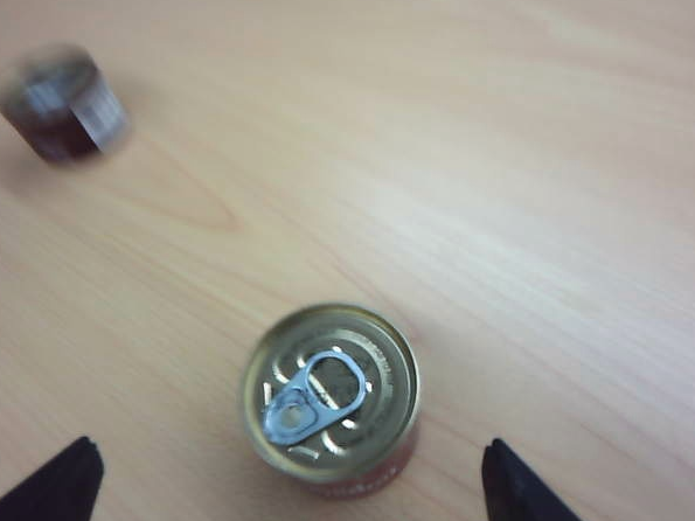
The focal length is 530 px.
(1) How far is pixel (9, 305) away from pixel (582, 264)?
Options: 12.7 cm | 25.6 cm | 18.0 cm | 8.9 cm
Solution: 25.6 cm
(2) Say the depth of pixel (195, 351).
Options: 22.0 cm | 38.9 cm | 68.8 cm
Solution: 22.0 cm
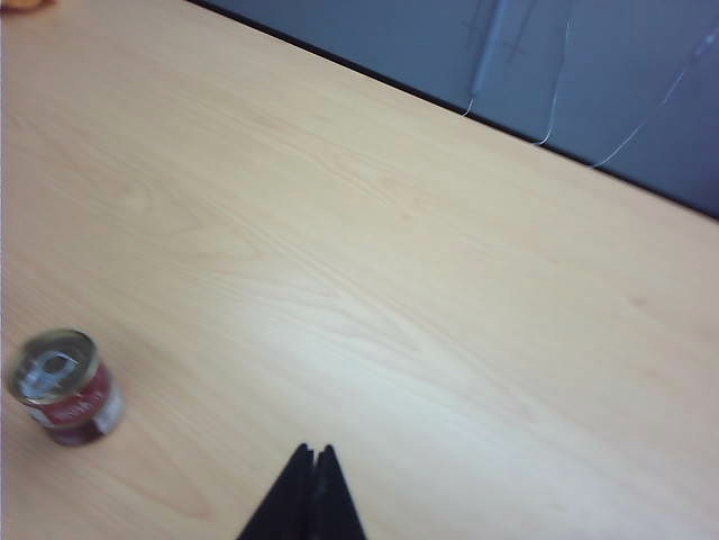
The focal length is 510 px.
(3) How far is pixel (83, 141) away from pixel (78, 150)?
Options: 1.8 cm | 3.9 cm
Solution: 1.8 cm
(4) Say the depth of pixel (421, 279).
Options: 52.4 cm | 29.9 cm | 91.7 cm
Solution: 52.4 cm
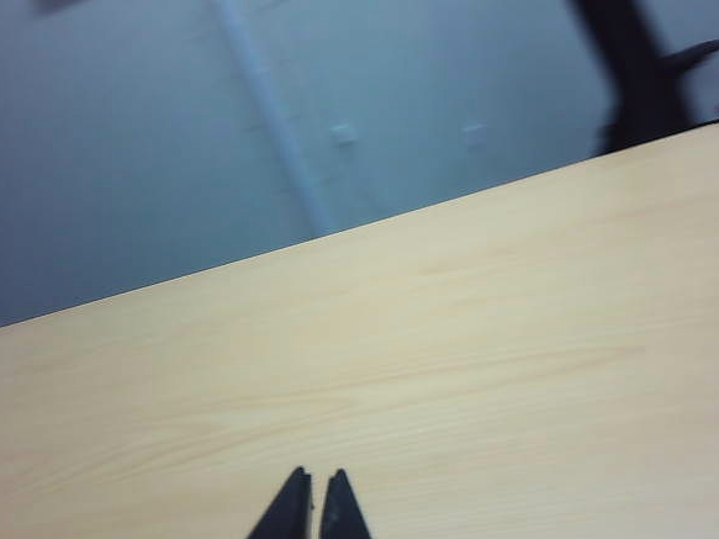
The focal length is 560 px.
(5) How far is pixel (558, 165) away from pixel (646, 362)?
Options: 514.4 cm | 256.9 cm | 181.5 cm | 363.5 cm
Solution: 181.5 cm
(6) Say the depth of pixel (252, 336).
Options: 119.3 cm | 58.9 cm
Solution: 58.9 cm
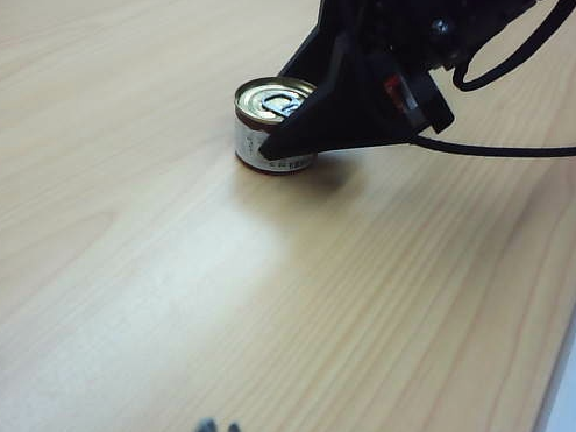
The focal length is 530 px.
(7) How far is pixel (158, 295) away from pixel (367, 59)?
Options: 14.8 cm | 5.2 cm | 8.8 cm | 3.1 cm
Solution: 14.8 cm
(8) Say the depth of pixel (414, 127).
Options: 24.8 cm | 39.3 cm
Solution: 24.8 cm
